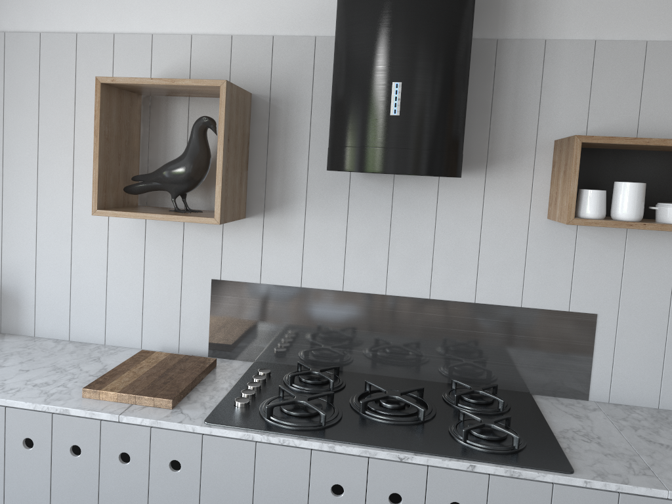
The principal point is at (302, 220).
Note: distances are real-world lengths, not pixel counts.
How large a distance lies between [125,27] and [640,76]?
5.88ft

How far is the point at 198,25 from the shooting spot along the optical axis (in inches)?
83.3

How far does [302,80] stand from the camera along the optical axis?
6.73 ft

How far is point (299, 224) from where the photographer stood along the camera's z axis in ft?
6.86

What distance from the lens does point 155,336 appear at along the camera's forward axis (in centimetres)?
223

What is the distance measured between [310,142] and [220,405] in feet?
3.06

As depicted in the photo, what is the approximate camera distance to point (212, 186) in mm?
2142

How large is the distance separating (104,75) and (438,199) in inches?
51.8

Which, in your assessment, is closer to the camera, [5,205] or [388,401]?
[388,401]

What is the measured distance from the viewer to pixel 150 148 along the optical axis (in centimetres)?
217

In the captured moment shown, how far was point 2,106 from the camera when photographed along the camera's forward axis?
2274 millimetres

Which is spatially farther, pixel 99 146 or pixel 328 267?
pixel 328 267

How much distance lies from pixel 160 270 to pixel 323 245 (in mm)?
633

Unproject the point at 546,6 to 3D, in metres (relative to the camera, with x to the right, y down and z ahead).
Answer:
(0.80, -0.70, 1.90)

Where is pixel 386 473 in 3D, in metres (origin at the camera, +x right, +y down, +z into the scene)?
(0.22, 0.66, 1.52)

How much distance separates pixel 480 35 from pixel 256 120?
2.68ft

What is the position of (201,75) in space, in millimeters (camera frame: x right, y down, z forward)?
(-372, -532, 2118)

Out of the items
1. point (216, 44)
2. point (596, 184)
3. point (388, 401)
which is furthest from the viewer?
point (216, 44)

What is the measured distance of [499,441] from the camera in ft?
5.17

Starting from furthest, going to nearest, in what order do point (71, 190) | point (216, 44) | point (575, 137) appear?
1. point (71, 190)
2. point (216, 44)
3. point (575, 137)

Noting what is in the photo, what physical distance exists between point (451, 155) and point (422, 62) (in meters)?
0.27

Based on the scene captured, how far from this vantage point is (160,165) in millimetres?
2172

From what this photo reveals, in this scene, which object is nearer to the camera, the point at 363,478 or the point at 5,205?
the point at 363,478
